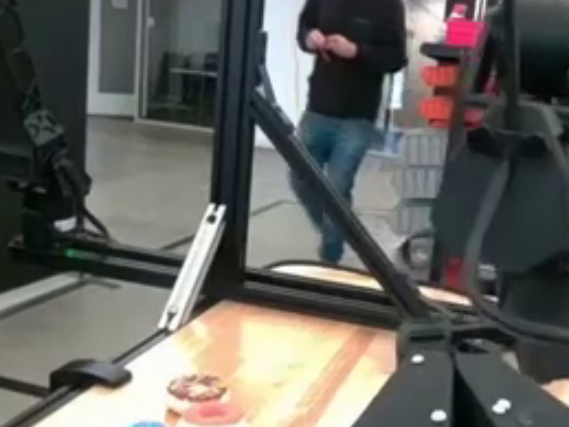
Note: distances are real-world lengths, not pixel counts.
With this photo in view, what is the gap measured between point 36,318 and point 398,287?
8.470ft

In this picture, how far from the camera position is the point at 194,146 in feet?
16.00

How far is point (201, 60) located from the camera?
477.2 cm

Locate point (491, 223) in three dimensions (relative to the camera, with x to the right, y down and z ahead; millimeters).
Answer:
(93, 4, 311)

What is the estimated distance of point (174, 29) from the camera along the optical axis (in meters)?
4.81

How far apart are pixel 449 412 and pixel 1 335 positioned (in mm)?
2998

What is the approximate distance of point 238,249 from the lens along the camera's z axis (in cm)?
81.4

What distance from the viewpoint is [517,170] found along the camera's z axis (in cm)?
30.5

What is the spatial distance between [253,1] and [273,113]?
11.5 cm

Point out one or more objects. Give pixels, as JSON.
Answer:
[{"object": "person", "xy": [348, 67]}]

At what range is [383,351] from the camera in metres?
0.70

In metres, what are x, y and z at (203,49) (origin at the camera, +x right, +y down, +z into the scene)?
(-0.504, -1.053, 4.765)

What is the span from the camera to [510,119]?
1.007 ft

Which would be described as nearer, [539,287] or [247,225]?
[539,287]

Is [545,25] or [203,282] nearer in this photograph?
[545,25]

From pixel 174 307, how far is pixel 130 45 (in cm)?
437.1

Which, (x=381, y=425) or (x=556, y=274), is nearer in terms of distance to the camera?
(x=381, y=425)

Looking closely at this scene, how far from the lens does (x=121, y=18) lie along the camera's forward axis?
15.937 feet
